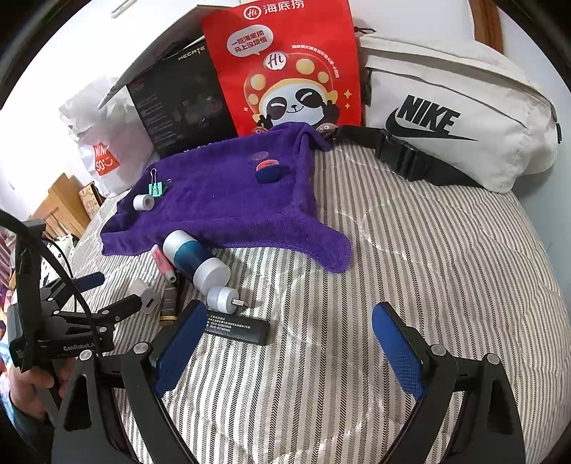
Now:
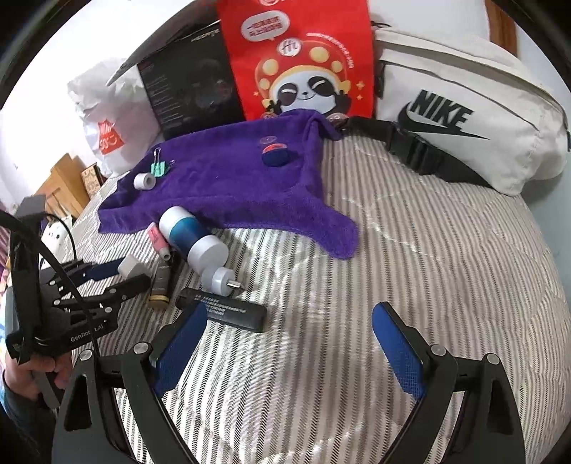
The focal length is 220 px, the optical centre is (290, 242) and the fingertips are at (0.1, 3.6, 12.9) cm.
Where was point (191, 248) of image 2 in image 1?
[196, 271]
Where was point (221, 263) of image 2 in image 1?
[224, 283]
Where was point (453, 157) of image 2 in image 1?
[441, 161]
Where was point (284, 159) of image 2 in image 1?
[277, 175]
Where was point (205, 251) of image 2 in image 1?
[209, 273]
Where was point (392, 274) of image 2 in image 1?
[385, 284]
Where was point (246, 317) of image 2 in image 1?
[251, 332]
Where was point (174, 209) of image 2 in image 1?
[176, 233]
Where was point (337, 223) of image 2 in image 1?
[331, 240]
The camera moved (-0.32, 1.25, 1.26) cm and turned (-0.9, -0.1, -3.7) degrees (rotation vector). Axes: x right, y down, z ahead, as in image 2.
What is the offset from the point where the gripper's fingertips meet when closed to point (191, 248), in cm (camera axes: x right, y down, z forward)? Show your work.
Same point in image 1: (196, 271)
Lens distortion: too large to triangulate
Depth ≈ 16.9 cm
Right of the camera ≈ -8.2 cm
Down from the camera ≈ 0.5 cm
Offset = (right, down, depth) - fingertips = (-8.2, 0.5, 16.9) - (0.1, 3.6, 12.9) = (-8.3, -3.1, 4.0) cm
Is that point where the fingertips would close? no
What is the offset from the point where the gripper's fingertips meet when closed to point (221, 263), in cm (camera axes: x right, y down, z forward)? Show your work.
Same point in image 1: (224, 283)
Lens distortion: too large to triangulate
Depth ≈ 17.6 cm
Right of the camera ≈ -5.8 cm
Down from the camera ≈ 1.7 cm
Offset = (right, down, depth) - fingertips = (-5.8, 1.7, 17.6) - (0.1, 3.6, 12.9) = (-5.9, -1.9, 4.7) cm
Is that point where the fingertips would close? no
